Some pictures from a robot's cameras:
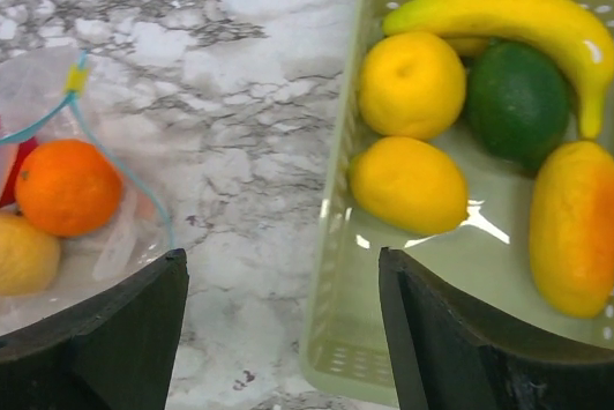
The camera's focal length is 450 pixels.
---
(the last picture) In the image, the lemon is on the left.
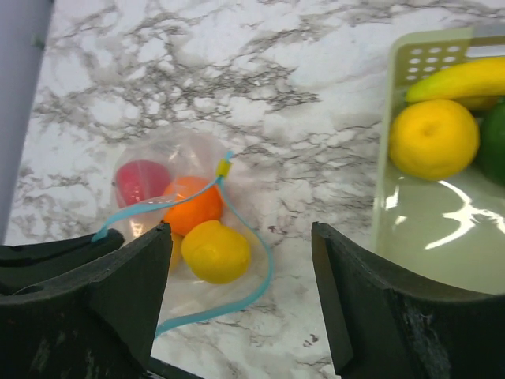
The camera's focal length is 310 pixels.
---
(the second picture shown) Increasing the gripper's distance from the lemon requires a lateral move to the left.
